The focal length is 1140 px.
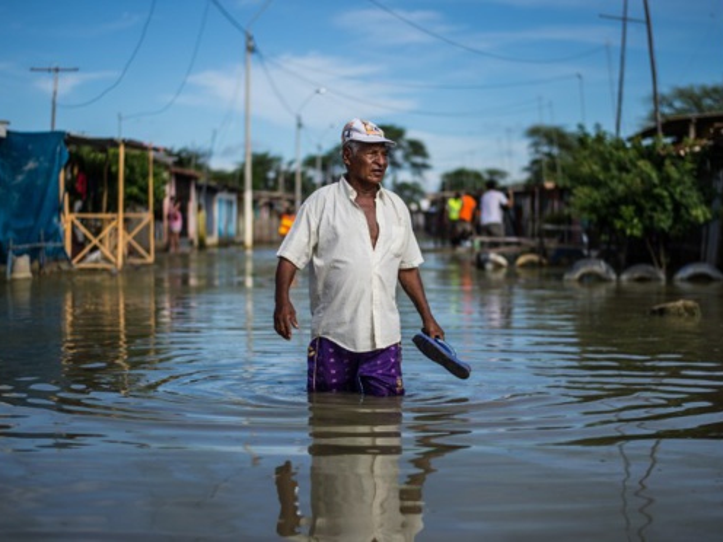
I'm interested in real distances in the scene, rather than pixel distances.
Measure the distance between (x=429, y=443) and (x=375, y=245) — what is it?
1367 mm

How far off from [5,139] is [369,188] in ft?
55.0

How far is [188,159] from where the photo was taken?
187 feet

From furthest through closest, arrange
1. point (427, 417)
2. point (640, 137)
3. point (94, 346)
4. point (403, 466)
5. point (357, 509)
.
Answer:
point (640, 137) → point (94, 346) → point (427, 417) → point (403, 466) → point (357, 509)

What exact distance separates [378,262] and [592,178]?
1613 cm

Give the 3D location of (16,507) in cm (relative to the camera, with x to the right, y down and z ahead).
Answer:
(-111, 76, 366)

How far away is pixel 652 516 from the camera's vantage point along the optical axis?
11.6 feet

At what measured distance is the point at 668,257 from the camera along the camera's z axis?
23545 mm

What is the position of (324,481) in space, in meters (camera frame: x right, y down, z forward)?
(-0.13, 0.75, 4.07)

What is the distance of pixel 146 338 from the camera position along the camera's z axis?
9.67 meters

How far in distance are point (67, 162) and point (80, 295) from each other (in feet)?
25.6

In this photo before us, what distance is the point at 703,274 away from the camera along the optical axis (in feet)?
63.0

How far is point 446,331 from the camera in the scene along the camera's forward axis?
1056cm

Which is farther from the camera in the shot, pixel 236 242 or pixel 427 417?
pixel 236 242

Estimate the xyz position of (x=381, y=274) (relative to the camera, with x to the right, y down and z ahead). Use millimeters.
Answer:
(101, 19, 5819)

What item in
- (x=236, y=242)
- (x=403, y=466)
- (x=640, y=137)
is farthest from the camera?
(x=236, y=242)

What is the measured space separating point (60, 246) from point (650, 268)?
11.1 meters

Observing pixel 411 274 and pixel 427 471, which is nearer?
pixel 427 471

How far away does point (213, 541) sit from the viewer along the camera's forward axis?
3.28 meters

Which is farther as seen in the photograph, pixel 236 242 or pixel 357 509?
pixel 236 242

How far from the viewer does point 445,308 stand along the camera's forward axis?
44.3 feet

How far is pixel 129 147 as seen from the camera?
23.3 meters

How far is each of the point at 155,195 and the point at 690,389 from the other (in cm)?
2473
